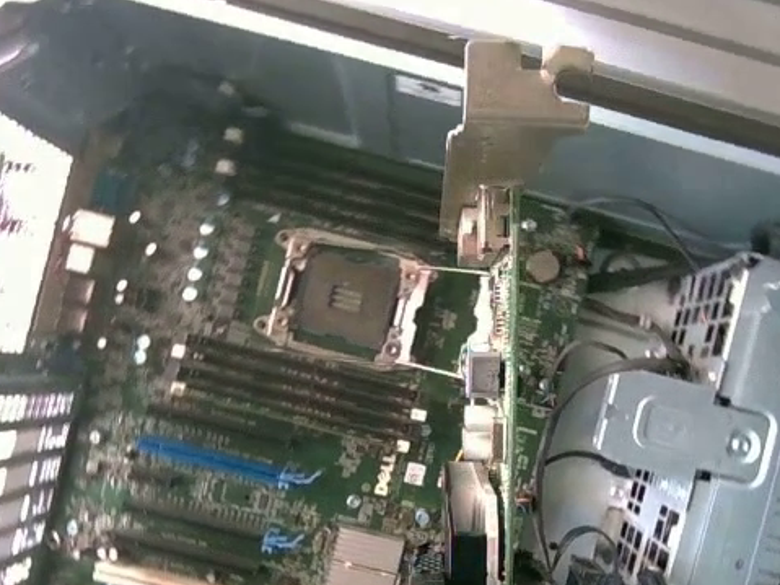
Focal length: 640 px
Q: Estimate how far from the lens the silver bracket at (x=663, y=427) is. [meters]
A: 0.327 meters
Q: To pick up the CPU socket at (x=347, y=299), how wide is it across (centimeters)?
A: 8.7 centimeters
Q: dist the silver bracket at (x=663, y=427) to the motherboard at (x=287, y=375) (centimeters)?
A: 22.2 centimeters
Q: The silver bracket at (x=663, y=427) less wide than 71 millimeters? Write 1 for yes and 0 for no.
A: 1
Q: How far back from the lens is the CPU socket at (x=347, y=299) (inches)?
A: 15.7 inches
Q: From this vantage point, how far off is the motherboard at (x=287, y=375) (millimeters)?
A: 397 millimeters
